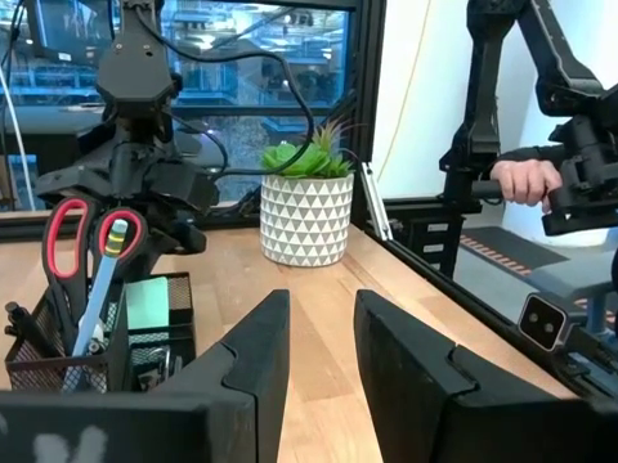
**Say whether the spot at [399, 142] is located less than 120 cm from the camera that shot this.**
no

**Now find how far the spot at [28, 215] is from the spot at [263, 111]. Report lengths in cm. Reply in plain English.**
The actual distance between the spot at [263, 111] and the spot at [28, 215] is close to 295.8 cm.

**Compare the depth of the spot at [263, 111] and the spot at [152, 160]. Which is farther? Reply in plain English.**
In this photo, of the spot at [263, 111] and the spot at [152, 160], the more distant one is the spot at [263, 111].

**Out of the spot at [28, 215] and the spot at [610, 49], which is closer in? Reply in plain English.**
Of the spot at [28, 215] and the spot at [610, 49], the camera is closer to the spot at [28, 215].

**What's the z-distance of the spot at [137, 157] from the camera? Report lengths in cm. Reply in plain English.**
The spot at [137, 157] has a depth from the camera of 36.8 cm.

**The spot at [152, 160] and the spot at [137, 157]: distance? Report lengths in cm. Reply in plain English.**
The actual distance between the spot at [152, 160] and the spot at [137, 157] is close to 1.6 cm.

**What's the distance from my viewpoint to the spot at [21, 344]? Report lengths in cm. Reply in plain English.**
The range from the camera to the spot at [21, 344] is 22.9 cm.

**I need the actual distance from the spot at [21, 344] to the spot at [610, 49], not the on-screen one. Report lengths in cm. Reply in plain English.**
Measured in 3D, the distance from the spot at [21, 344] to the spot at [610, 49] is 301.5 cm.

